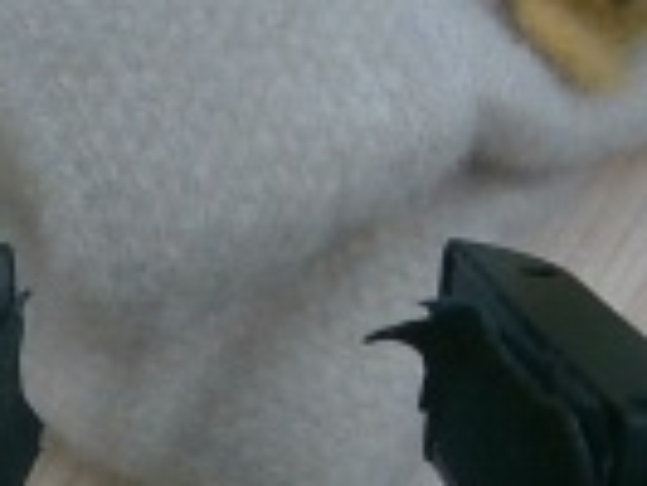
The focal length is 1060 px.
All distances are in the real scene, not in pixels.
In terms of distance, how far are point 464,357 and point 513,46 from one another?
0.062 metres

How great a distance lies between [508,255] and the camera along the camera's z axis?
108 millimetres

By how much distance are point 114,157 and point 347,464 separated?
0.049m

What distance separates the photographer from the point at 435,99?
140 mm

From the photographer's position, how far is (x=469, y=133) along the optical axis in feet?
0.478

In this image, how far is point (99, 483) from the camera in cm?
13.8

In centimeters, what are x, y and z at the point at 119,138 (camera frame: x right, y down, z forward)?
(-2.5, -1.3, 12.8)

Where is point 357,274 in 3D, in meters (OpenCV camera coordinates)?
(0.004, 0.005, 0.148)

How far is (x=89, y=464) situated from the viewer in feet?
0.453

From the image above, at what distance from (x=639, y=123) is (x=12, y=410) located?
0.108 m

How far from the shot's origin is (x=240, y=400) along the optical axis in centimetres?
13.5

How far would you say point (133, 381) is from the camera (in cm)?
13.1

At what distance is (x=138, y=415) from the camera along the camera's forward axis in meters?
0.130

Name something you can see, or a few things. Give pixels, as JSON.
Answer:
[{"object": "cream cuff", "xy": [201, 60]}]
